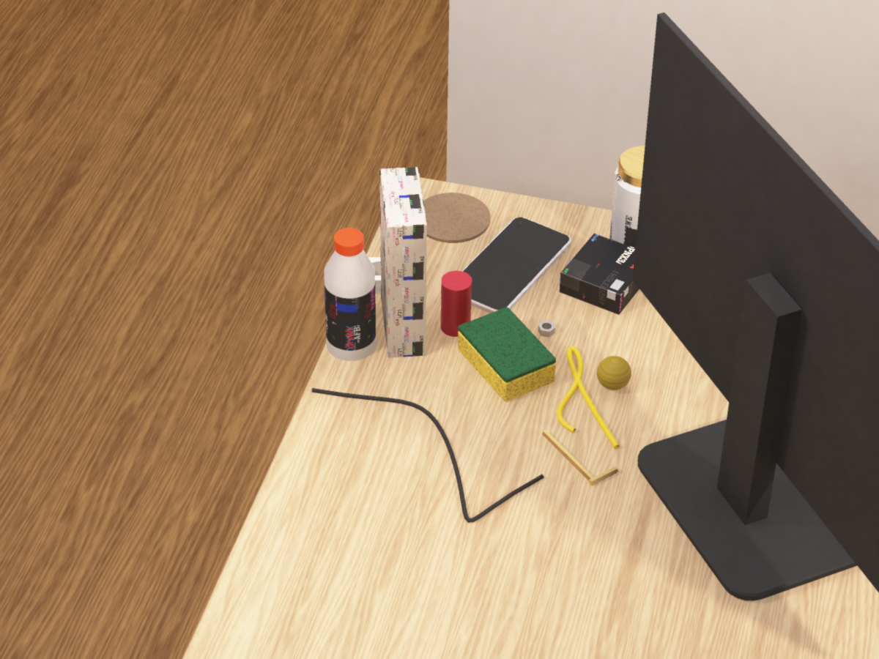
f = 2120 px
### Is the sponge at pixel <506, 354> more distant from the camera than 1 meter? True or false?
true

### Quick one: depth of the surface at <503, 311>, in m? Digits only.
2.3

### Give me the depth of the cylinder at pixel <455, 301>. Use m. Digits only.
2.2

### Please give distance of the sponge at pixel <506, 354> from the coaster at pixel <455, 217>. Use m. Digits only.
0.3

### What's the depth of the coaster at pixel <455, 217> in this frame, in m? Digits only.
2.4

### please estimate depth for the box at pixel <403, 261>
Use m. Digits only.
2.2

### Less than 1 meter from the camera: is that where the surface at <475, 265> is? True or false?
false

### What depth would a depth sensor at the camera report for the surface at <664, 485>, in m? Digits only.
2.1

